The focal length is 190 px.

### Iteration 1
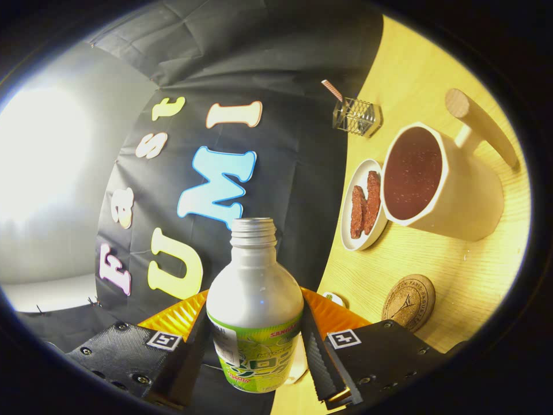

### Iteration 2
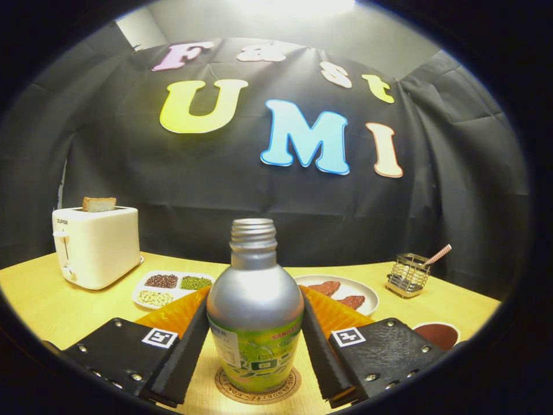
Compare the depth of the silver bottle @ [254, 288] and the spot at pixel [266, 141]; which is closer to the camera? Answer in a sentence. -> The silver bottle @ [254, 288] is in front.
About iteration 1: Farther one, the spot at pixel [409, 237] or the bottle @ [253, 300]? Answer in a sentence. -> That's the spot at pixel [409, 237].
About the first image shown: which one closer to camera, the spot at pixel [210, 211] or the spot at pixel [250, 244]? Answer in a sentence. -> That would be the spot at pixel [250, 244].
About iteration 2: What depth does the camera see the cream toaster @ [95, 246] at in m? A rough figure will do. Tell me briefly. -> 0.19 metres, roughly.
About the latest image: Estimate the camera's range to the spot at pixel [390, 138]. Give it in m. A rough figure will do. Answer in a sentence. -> It's roughly 0.71 metres from the lens.
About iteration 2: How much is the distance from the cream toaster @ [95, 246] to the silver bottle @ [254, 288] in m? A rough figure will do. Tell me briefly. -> Close to 0.29 metres.
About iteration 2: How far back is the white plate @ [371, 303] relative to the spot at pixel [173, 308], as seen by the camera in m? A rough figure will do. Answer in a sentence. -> The gap is 0.18 metres.
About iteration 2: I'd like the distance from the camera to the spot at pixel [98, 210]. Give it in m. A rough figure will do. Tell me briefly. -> About 0.24 metres from the camera.
